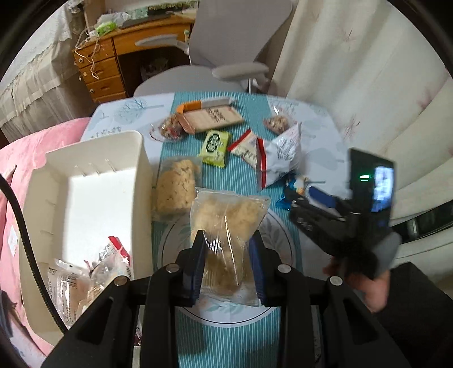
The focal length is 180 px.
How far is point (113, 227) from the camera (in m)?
0.232
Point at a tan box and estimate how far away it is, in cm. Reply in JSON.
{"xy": [212, 117], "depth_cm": 31.1}
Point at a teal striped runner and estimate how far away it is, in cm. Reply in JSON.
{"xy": [226, 340], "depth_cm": 18.5}
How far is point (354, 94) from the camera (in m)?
0.302
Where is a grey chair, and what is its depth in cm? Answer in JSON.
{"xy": [226, 57], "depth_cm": 59.8}
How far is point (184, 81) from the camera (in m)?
0.680
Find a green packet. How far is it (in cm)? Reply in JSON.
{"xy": [215, 146], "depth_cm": 29.1}
